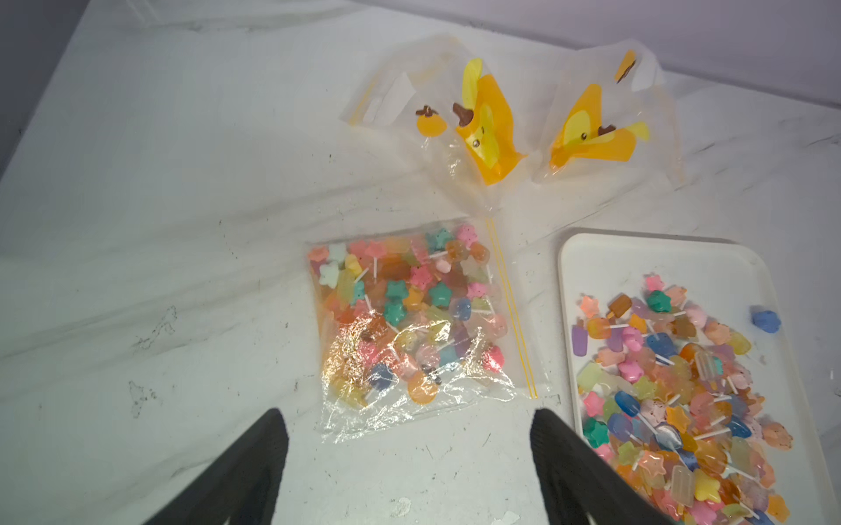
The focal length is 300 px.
**Question:** Give the along-axis distance from the fingertip plane to the ziploc bag near (x=418, y=320). A rough figure will do.
**Answer:** about 17 cm

**Question:** Which direction and how far sideways to align the fingertips with the white tray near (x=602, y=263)? A rough figure will do.
**Answer:** 21 cm right

**Question:** fingertips to the white tray, forward component along the approach axis only? A rough figure will do.
**Answer:** about 23 cm

